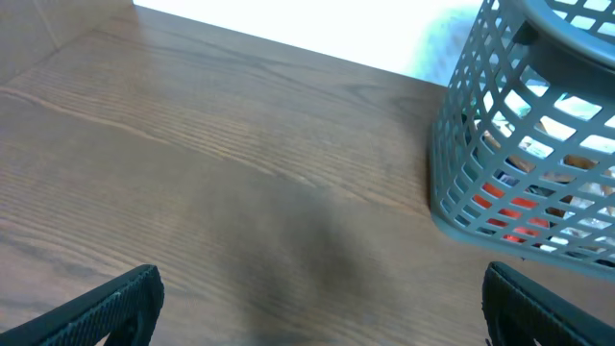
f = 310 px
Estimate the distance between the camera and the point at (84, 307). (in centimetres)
6.6 centimetres
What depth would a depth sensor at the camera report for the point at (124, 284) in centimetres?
7.5 centimetres
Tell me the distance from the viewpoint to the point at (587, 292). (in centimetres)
39.0 centimetres
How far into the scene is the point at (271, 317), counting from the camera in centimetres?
32.3 centimetres
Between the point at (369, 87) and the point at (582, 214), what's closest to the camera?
the point at (582, 214)
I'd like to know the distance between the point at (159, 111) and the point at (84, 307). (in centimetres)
48.3 centimetres
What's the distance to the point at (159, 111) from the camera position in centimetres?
49.2 centimetres
